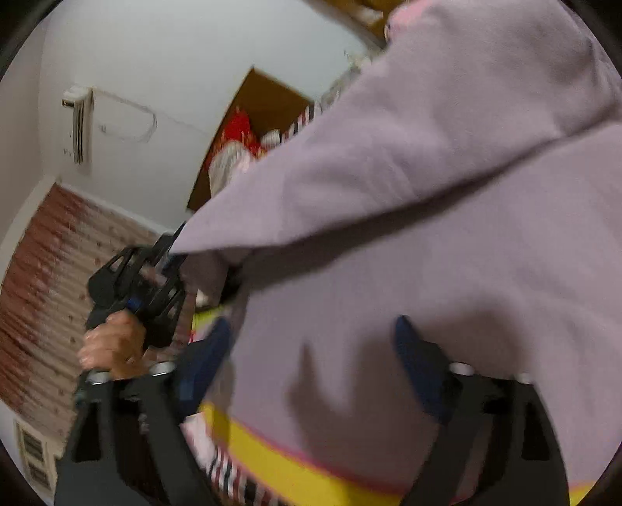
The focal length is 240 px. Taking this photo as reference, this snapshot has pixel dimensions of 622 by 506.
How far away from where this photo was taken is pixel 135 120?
4.077 ft

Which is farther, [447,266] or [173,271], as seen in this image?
[173,271]

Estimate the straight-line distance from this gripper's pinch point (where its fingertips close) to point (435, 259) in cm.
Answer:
8.1

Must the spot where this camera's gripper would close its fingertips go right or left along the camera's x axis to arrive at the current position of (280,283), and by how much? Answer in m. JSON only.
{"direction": "left", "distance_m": 0.041}

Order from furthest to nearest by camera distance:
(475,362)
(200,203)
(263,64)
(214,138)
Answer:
1. (200,203)
2. (214,138)
3. (263,64)
4. (475,362)

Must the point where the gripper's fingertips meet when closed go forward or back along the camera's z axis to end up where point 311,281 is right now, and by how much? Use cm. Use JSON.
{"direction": "forward", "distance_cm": 10.9}

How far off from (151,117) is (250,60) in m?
0.88

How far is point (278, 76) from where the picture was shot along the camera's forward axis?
1.14m

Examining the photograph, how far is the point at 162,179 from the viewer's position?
5.843ft

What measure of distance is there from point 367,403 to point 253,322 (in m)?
0.23

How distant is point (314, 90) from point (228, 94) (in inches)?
21.98

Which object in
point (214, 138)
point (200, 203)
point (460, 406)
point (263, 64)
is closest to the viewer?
point (460, 406)

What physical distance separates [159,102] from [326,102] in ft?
3.92

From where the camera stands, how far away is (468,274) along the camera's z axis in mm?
109

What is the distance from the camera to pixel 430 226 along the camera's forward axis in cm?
14.0

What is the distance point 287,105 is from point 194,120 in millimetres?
690

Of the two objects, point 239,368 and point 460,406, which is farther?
point 239,368

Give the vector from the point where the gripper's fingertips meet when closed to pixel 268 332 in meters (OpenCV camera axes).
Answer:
(-0.054, 0.052, 0.149)

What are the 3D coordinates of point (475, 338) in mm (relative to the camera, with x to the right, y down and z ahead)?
(80, 39, 94)

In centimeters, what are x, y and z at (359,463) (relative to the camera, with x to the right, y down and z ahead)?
(3.1, 13.3, 11.2)

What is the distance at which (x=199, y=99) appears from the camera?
1221 millimetres

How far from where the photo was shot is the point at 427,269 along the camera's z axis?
0.439ft

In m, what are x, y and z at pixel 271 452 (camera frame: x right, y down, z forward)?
(-0.043, 0.202, 0.190)

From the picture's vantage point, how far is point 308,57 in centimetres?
103.2

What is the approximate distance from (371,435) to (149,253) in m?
0.26

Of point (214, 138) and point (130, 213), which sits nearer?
point (214, 138)

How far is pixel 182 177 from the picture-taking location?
1.78 metres
